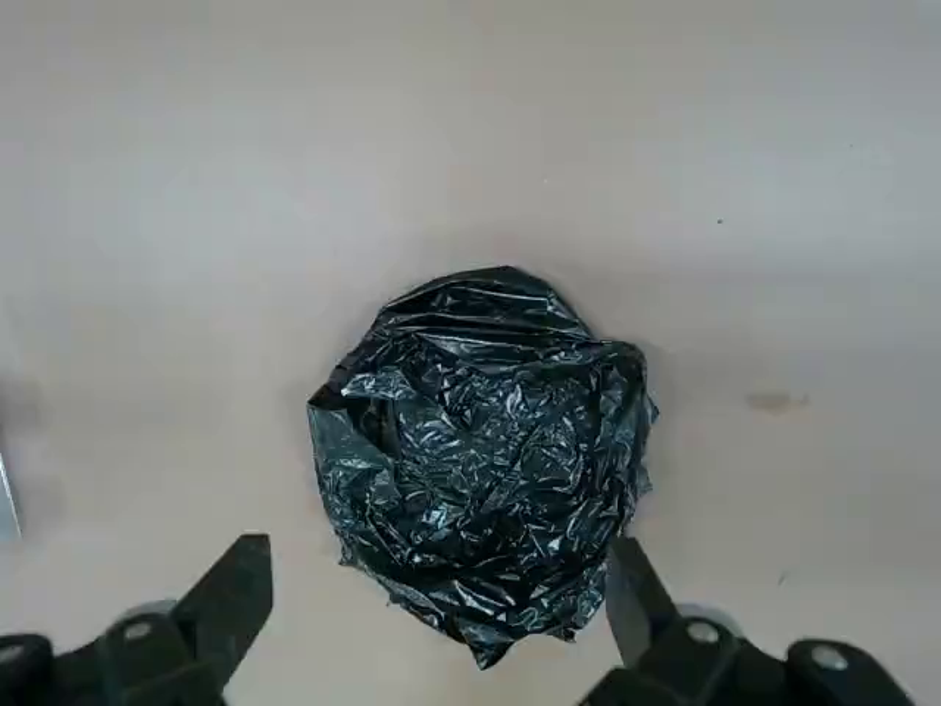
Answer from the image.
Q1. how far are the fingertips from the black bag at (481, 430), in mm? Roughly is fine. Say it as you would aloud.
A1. Four hundred fifteen millimetres.

